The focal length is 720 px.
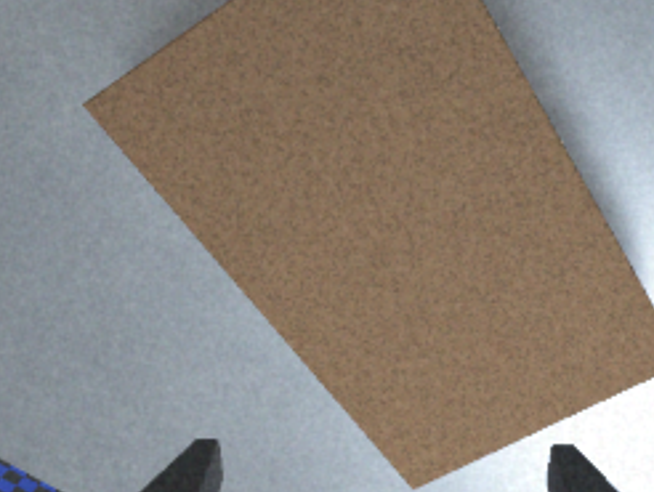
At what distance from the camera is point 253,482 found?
1.186 ft

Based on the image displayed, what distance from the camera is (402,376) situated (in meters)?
0.271

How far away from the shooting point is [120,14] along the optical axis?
0.265 meters

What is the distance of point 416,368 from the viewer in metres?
0.269

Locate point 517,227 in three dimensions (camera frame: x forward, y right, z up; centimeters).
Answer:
(23.8, 6.5, 0.6)

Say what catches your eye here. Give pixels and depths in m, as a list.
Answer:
- box (392,195): 0.238 m

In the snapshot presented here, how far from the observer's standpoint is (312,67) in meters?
0.222

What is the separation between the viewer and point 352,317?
26.2cm

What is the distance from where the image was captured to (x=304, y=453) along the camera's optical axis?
1.147 ft

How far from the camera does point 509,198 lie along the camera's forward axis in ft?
0.767
